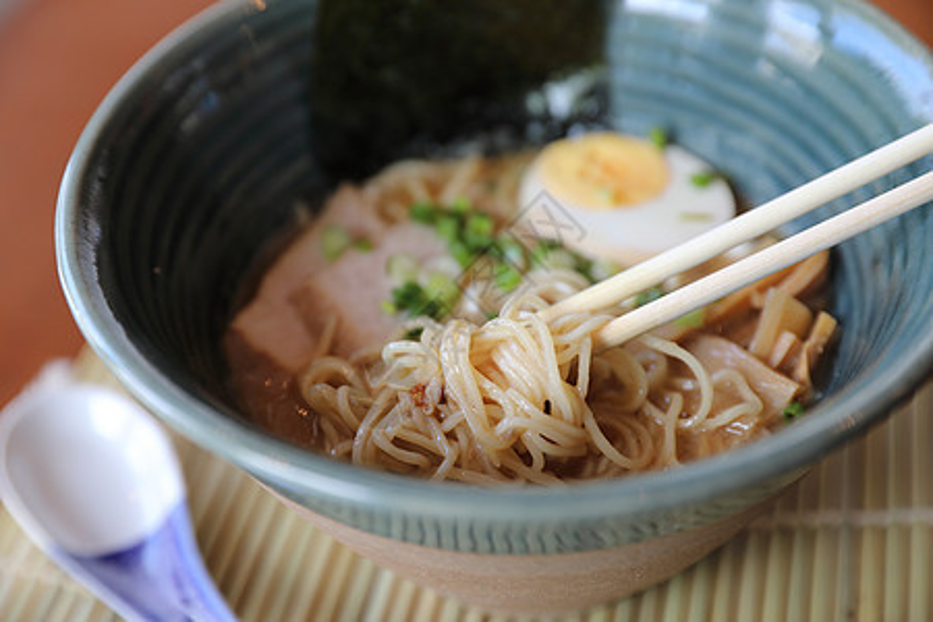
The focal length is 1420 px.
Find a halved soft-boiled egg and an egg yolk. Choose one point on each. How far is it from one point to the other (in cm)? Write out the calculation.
Halved soft-boiled egg: pixel (623, 195), depth: about 34.7 cm
Egg yolk: pixel (604, 171), depth: about 35.2 cm
Gap across the image: about 0.8 cm
Depth gap = 35.2 - 34.7 = 0.5 cm
Total distance = sqrt(gap across the image^2 + depth gap^2) = sqrt(0.8^2 + 0.5^2) = 0.9 cm
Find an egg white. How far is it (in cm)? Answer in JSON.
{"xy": [637, 218], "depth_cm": 34.3}
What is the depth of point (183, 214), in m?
0.318
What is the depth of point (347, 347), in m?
0.325
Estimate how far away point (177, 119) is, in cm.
31.5
